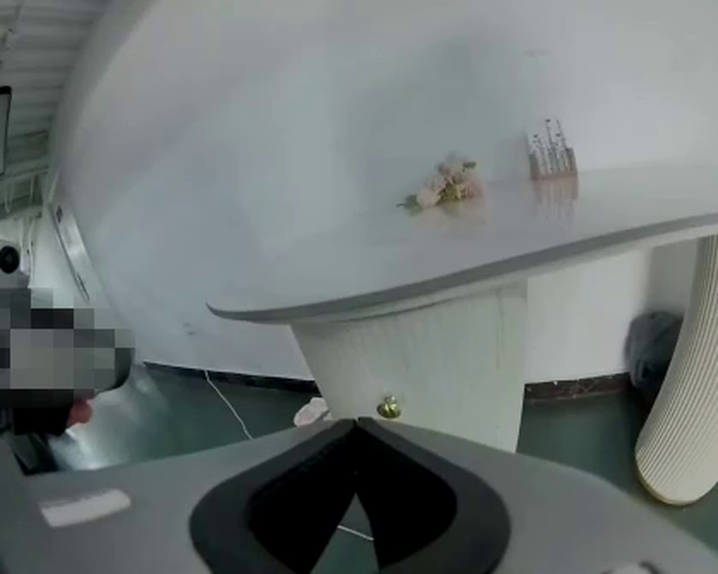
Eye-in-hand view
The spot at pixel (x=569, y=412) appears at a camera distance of 70.8 cm.
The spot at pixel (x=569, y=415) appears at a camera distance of 69.8 cm.
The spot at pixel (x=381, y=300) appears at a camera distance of 15.5 cm.
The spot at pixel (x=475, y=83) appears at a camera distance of 51.9 cm.
